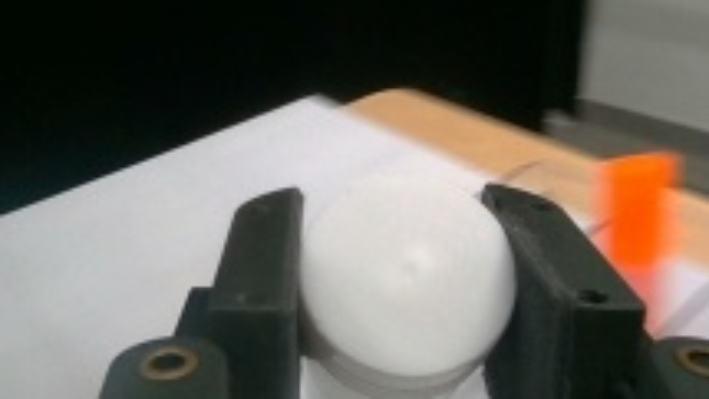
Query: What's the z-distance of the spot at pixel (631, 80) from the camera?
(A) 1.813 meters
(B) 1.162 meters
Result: A
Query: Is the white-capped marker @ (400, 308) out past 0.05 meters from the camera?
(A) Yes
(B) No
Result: A
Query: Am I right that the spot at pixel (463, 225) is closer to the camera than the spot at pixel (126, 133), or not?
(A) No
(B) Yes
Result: B
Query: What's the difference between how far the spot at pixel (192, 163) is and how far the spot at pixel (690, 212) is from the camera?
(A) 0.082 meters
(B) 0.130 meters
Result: A
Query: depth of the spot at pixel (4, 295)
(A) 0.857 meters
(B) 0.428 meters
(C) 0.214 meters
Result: B
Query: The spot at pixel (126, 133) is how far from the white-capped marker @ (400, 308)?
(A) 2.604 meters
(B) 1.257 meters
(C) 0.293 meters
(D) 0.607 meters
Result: B
